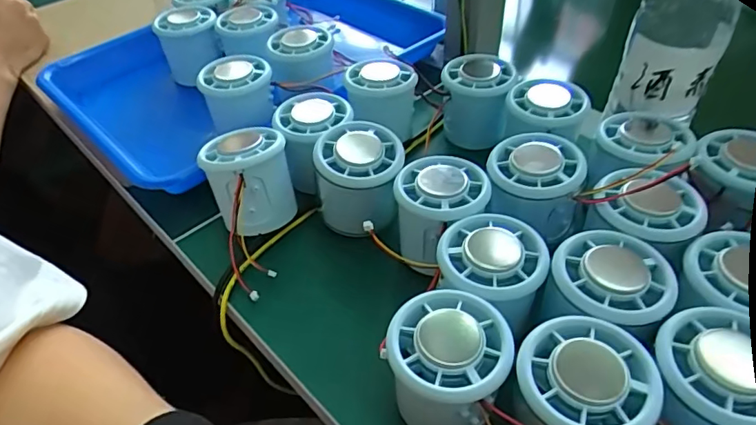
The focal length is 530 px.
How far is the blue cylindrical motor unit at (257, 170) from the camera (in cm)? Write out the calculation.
Edge pixels: (237, 129), (258, 235)
True size: about 7.2 cm
Size in the image = sqrt((258 - 237)^2 + (235 - 129)^2) = 108 px
Depth = focal length * true size / size in the image = 530 * 7.2 / 108 = 35.3 cm
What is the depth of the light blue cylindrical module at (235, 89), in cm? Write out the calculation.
Edge pixels: (235, 55), (235, 129)
True size: about 6.0 cm
Size in the image = 129 - 55 = 74 px
Depth = focal length * true size / size in the image = 530 * 6.0 / 74 = 43.0 cm
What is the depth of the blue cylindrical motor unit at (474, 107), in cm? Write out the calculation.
Edge pixels: (478, 54), (478, 150)
True size: about 7.6 cm
Size in the image = 150 - 54 = 96 px
Depth = focal length * true size / size in the image = 530 * 7.6 / 96 = 42.0 cm
